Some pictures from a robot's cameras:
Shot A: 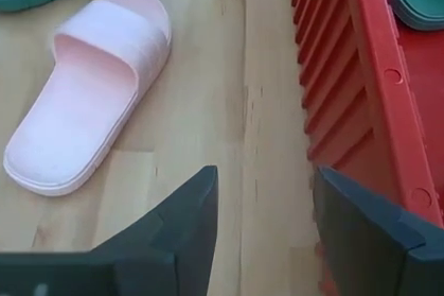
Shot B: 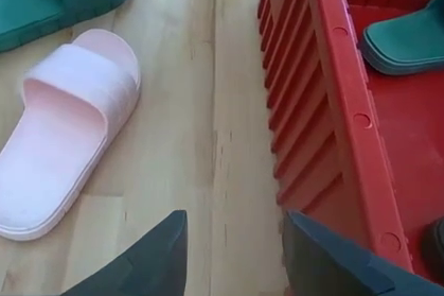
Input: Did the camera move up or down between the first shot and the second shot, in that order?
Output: up
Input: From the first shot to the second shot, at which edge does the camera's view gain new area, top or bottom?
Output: top
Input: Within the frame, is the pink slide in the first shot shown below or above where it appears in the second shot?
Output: above
